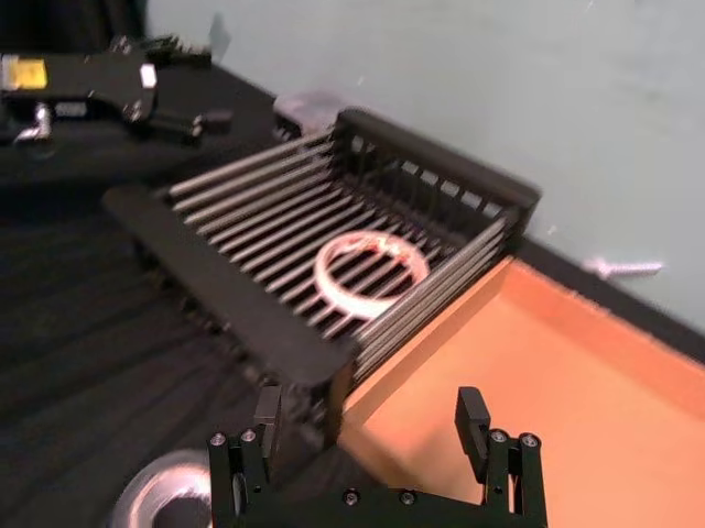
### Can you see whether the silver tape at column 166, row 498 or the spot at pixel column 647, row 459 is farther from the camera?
spot at pixel column 647, row 459

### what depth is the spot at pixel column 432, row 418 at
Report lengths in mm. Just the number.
288

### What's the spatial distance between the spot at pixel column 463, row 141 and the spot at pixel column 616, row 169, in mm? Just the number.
161

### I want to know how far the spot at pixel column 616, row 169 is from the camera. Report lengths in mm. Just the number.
381

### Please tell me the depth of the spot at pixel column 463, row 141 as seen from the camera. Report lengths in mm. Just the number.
483

